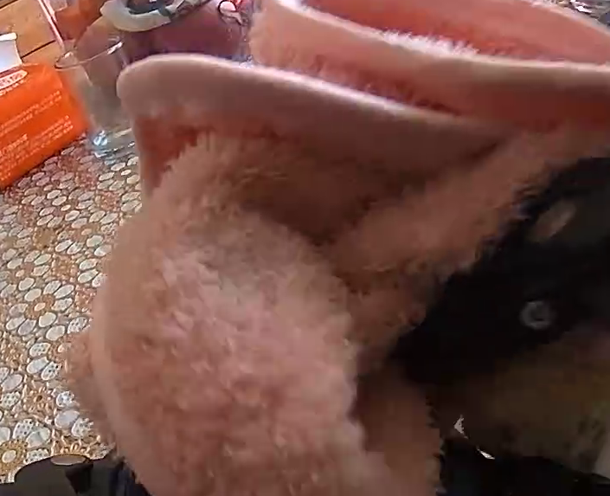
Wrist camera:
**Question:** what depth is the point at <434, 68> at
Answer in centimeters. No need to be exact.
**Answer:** 7cm, roughly.

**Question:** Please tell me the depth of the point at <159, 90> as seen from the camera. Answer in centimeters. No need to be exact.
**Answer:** 8cm, roughly.

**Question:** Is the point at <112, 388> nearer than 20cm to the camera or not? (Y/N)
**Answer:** Y

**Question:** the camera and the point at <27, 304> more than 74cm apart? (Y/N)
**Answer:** N

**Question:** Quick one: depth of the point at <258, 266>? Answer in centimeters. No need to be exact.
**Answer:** Somewhere near 7cm.

